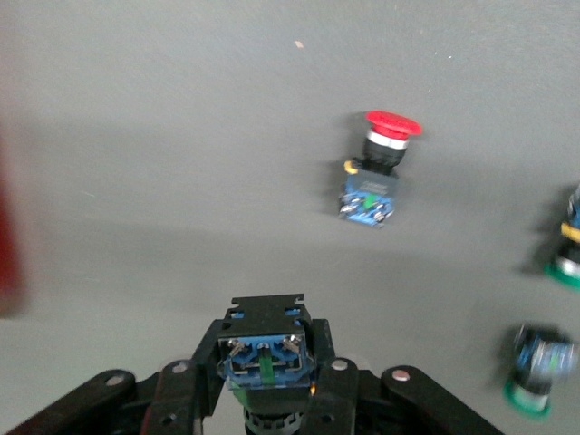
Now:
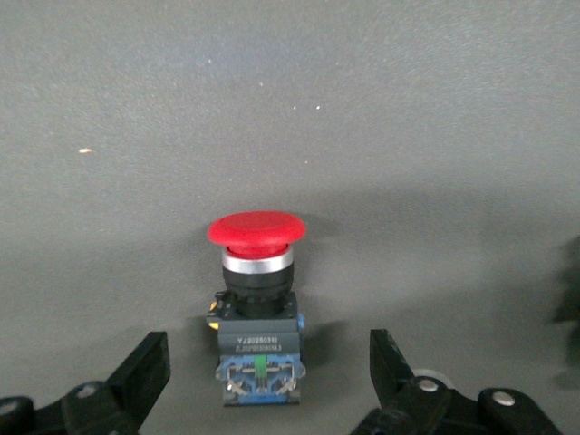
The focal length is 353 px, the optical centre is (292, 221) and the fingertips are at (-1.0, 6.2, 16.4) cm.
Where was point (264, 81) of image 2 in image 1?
[424, 30]
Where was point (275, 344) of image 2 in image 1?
[383, 190]
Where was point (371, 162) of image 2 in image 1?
[467, 101]
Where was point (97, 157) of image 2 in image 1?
[305, 51]
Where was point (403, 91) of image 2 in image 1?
[506, 60]
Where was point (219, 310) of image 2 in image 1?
[352, 164]
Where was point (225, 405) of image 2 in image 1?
[339, 218]
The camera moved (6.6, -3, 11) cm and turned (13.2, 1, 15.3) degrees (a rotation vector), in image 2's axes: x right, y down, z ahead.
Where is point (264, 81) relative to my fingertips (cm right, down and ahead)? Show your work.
Match in image 1: (424, 30)
Lens distortion: small
Corrected for the turn = (424, 30) rotated by (-13.2, -1, -15.3) degrees = (365, 101)
Shift in x = 365 - 264 = 101 px
Pixels from centre = 365 - 292 = 73 px
Depth = (focal length * move right - pixels from centre * move ahead) / shift = (353 * 6.6 - 73 * 11) / 101 = (2329.8 - 803) / 101 = 1526.8 / 101 = 15.1 cm
Right of the camera = (x - centre x) * depth / focal length = (264 - 292) * 15.1 / 353 = -1.2 cm
Down from the camera = (y - centre y) * depth / focal length = (81 - 221) * 15.1 / 353 = -6.0 cm
From the fingertips = (right, down, depth) - fingertips = (-1.2, -6.0, 15.1) - (-1.0, 6.2, 16.4) = (-0.2, -12.2, -1.3) cm
If I closed now, would that point be between the fingertips? no
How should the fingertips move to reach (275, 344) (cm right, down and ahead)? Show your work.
Match in image 1: (383, 190)
Lens distortion: small
Corrected for the turn = (383, 190) rotated by (-13.2, -1, -15.3) degrees = (376, 249)
Shift in x = 376 - 275 = 101 px
Pixels from centre = 376 - 292 = 84 px
Depth = (focal length * move right - pixels from centre * move ahead) / shift = (353 * 6.6 - 84 * 11) / 101 = (2329.8 - 924) / 101 = 1405.8 / 101 = 13.9 cm
Right of the camera = (x - centre x) * depth / focal length = (275 - 292) * 13.9 / 353 = -0.7 cm
Down from the camera = (y - centre y) * depth / focal length = (344 - 221) * 13.9 / 353 = 4.8 cm
From the fingertips = (right, down, depth) - fingertips = (-0.7, 4.8, 13.9) - (-1.0, 6.2, 16.4) = (0.3, -1.4, -2.5) cm
If I closed now, would that point be between the fingertips? maybe
